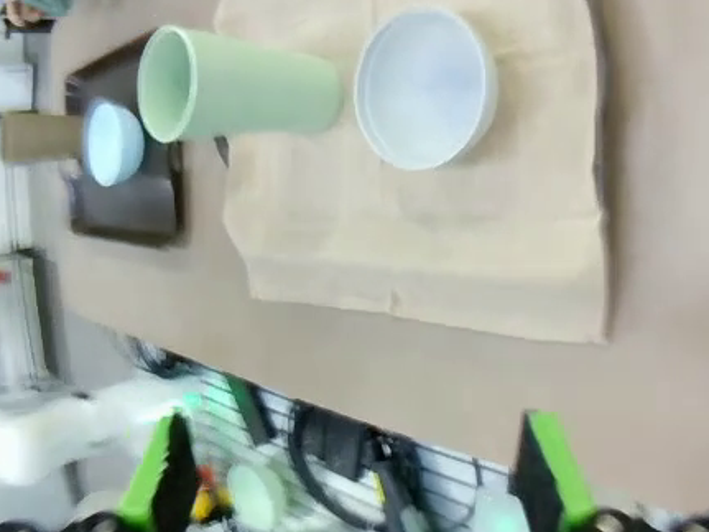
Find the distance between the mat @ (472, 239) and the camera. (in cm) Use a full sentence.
The mat @ (472, 239) has a depth from the camera of 43.2 cm.
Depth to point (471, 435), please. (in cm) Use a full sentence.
Looking through the camera, point (471, 435) is about 47.5 cm away.
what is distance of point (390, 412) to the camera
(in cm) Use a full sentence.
Along the camera's viewing axis, point (390, 412) is 53.5 cm out.
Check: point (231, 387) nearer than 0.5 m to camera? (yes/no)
No.
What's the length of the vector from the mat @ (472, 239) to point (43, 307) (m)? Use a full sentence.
Taking depth into account, the mat @ (472, 239) and point (43, 307) are 4.289 m apart.
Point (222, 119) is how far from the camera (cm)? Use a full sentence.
Relative to the camera, point (222, 119) sits at a depth of 43.0 cm.
